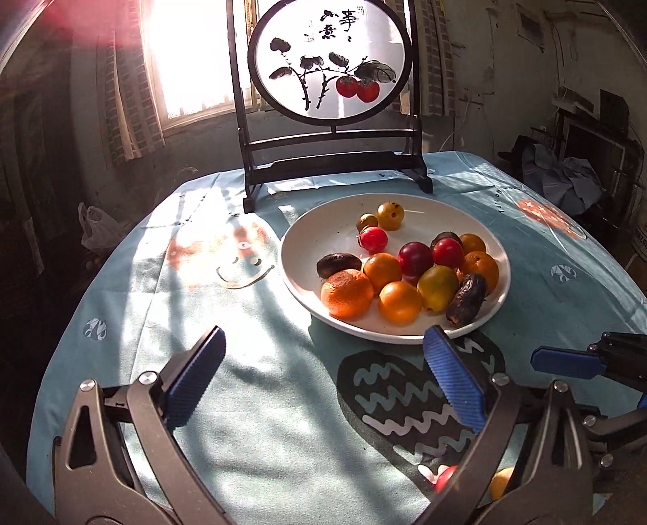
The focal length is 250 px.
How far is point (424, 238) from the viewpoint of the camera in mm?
308

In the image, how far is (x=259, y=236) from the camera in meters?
0.341

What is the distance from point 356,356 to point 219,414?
4.70 inches

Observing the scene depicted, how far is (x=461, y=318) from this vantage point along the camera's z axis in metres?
0.170

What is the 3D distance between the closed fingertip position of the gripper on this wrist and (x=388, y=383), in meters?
0.086

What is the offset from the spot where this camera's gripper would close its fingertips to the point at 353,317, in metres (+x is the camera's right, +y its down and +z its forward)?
(0.026, 0.017, 0.074)

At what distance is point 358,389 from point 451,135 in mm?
1224

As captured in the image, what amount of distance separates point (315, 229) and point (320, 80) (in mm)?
293

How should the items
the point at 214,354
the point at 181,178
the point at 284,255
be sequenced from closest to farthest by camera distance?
the point at 214,354
the point at 284,255
the point at 181,178

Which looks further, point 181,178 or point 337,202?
point 181,178

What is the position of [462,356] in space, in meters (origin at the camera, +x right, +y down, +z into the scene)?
(0.054, 0.039, 0.080)

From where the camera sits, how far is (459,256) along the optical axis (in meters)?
0.212

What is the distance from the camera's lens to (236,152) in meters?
0.986

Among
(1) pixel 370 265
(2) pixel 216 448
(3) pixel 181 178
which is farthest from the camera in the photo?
(3) pixel 181 178

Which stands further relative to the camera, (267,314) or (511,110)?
(511,110)

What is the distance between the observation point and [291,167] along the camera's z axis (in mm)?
463

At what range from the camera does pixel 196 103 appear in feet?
2.747

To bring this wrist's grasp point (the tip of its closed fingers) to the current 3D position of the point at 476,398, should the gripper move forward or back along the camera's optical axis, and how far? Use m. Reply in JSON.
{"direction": "back", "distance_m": 0.070}

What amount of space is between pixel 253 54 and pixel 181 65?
2.532 ft

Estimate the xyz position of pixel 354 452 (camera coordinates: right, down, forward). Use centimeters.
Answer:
(2.1, 13.3, 12.9)

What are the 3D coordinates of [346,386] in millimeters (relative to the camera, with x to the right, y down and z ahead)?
(18, 100, 171)

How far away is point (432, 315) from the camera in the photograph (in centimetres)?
20.6

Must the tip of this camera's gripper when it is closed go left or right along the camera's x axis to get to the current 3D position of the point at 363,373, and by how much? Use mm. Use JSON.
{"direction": "right", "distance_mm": 31}

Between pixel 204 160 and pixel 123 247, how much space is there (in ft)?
2.595

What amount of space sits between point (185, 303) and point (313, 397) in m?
0.175

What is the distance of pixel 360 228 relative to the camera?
0.315 metres

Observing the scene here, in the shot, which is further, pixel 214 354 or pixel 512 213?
pixel 512 213
